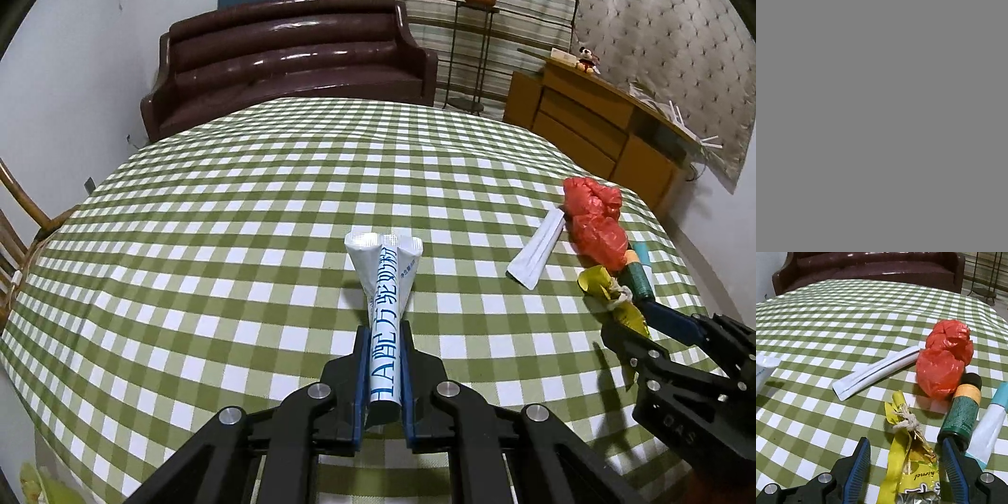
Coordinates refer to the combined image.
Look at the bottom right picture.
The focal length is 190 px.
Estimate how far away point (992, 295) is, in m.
1.737
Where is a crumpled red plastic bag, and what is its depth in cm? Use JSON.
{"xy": [945, 358], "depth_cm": 15.1}
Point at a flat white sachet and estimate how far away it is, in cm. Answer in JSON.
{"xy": [875, 375], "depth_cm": 17.4}
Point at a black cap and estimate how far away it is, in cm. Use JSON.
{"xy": [972, 379], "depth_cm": 15.4}
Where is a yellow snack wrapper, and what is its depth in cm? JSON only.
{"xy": [906, 467], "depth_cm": 11.4}
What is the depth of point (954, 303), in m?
0.357
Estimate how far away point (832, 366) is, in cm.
19.2
